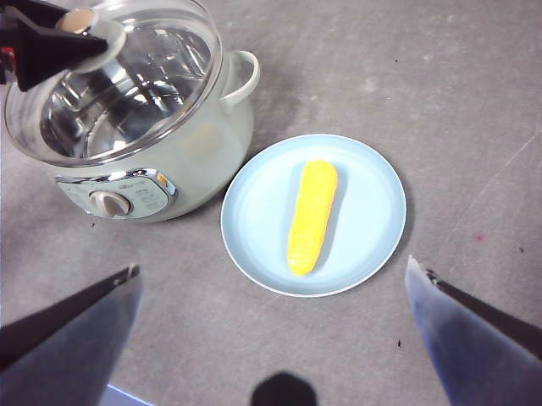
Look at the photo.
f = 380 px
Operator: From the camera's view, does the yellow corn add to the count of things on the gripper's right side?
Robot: yes
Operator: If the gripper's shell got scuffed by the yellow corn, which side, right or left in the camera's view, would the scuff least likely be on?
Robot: left
